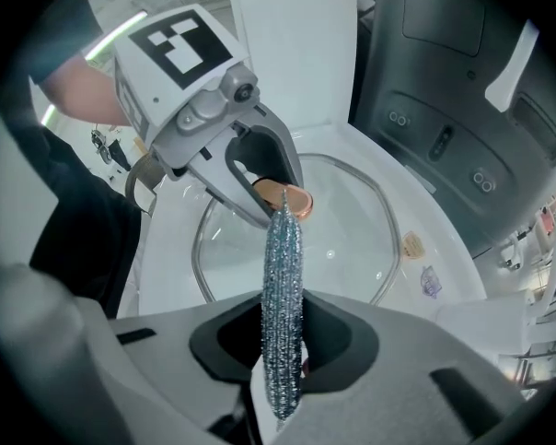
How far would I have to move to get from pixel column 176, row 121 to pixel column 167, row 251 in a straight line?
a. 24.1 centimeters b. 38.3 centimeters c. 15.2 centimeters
a. 24.1 centimeters
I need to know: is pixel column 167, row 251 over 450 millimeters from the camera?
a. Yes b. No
b. No
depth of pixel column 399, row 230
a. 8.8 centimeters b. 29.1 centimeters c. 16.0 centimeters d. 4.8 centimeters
c. 16.0 centimeters
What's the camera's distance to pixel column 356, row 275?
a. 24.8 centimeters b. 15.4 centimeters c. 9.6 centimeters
b. 15.4 centimeters
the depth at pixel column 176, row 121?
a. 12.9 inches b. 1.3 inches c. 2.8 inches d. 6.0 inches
c. 2.8 inches
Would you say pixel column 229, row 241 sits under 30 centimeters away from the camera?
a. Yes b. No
a. Yes
